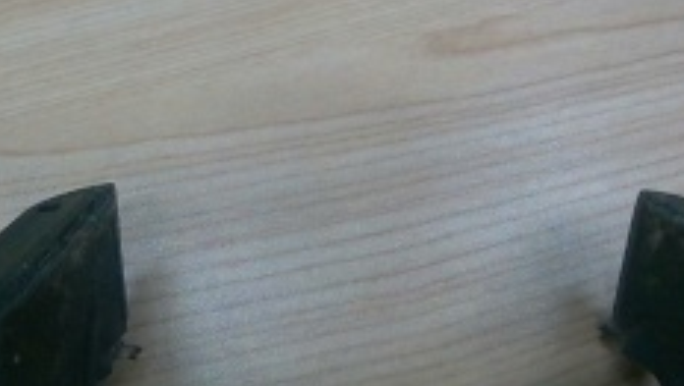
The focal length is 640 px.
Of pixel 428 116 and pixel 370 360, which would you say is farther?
pixel 428 116

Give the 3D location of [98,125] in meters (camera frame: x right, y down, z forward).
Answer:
(-0.046, -0.013, 0.120)

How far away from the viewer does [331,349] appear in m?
0.103

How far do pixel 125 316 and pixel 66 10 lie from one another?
7.0 cm

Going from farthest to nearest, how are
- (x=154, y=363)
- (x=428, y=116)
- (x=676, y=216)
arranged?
(x=428, y=116) → (x=154, y=363) → (x=676, y=216)

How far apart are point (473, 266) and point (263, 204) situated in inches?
1.49

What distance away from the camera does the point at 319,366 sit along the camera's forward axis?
10.1cm

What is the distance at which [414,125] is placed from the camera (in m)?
0.123

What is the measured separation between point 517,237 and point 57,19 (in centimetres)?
10.2

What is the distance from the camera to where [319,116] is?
12.3cm

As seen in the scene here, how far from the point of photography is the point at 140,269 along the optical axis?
107mm

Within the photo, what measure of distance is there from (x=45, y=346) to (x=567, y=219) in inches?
3.44

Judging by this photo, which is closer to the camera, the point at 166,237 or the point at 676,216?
the point at 676,216

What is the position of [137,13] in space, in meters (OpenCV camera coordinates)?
(-0.043, -0.038, 0.133)

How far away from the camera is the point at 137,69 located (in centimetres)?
12.6

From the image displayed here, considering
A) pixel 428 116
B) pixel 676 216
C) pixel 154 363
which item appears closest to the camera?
pixel 676 216

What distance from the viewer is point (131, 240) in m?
0.110

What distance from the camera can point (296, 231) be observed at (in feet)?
0.367

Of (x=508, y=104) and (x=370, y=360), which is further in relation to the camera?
(x=508, y=104)

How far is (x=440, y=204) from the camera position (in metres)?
0.115

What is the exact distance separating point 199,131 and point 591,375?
3.15 inches

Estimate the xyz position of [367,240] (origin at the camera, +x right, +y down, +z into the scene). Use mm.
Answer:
(4, 8, 112)

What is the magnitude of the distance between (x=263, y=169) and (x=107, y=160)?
2.9 cm
